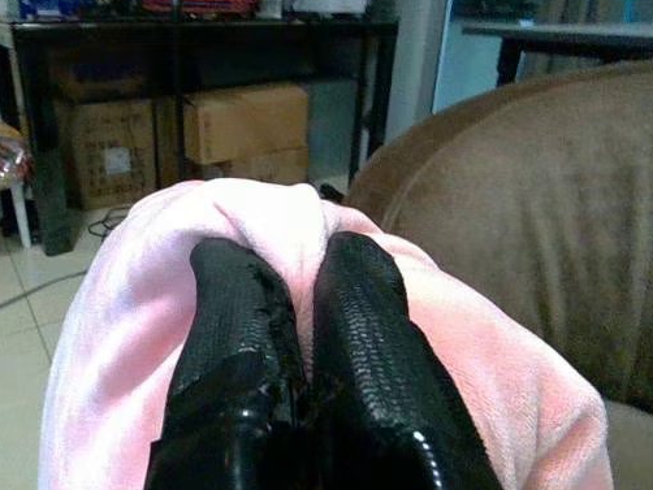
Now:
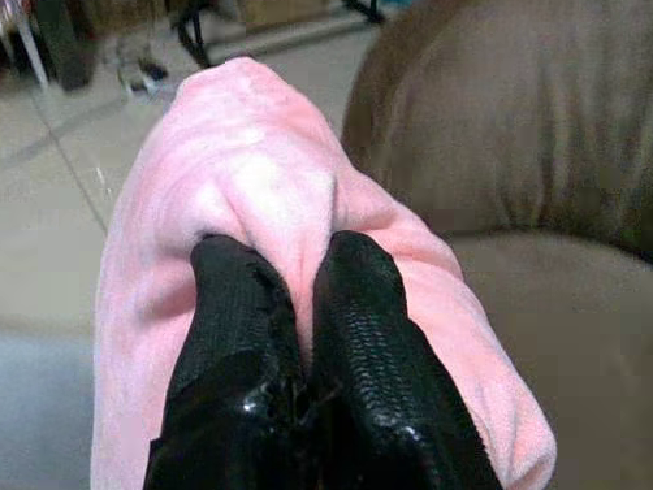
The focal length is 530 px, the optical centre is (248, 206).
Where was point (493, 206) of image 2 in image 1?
hidden
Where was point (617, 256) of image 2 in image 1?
[634, 415]
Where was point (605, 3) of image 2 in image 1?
[571, 148]
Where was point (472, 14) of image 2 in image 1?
[451, 151]
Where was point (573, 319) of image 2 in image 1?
hidden
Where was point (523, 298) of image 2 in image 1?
hidden
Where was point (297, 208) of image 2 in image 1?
moved
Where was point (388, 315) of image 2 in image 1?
on the gripper
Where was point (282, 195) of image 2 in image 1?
moved
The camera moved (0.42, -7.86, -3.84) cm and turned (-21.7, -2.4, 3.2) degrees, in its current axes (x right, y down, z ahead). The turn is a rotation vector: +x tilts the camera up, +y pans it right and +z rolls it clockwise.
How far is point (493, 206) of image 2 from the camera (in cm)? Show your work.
Same point in image 1: hidden, so can't triangulate
Depth by eye ≈ 60.0 cm
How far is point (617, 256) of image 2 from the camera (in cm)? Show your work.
Same point in image 1: (634, 415)
Lens distortion: small
Without the rotation = (634, 415) rotated by (21.7, 2.4, -3.2) degrees = (648, 186)
Parallax in y = 186 - 256 = -70 px
Pixels from centre = 186 - 206 = -20 px
Depth = (focal length · move down - pixels from centre · move ahead) / parallax = (530 · (-7.86) - (-20) · (-3.84)) / (-70) = (-4165.8 - 76.8) / (-70) = -4242.6 / (-70) = 60.6 cm
